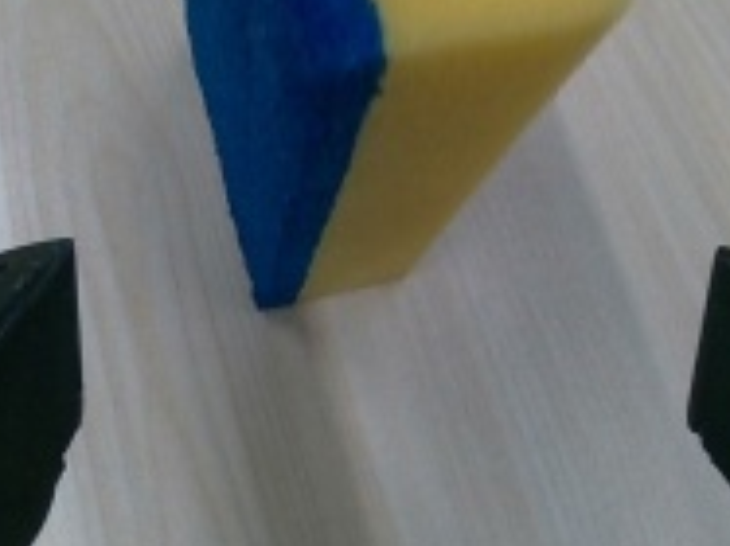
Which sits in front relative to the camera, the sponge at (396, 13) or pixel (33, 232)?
sponge at (396, 13)
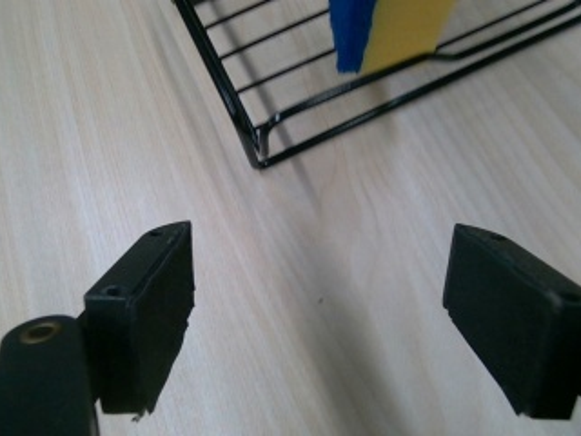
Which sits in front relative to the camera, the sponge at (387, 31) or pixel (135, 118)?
sponge at (387, 31)
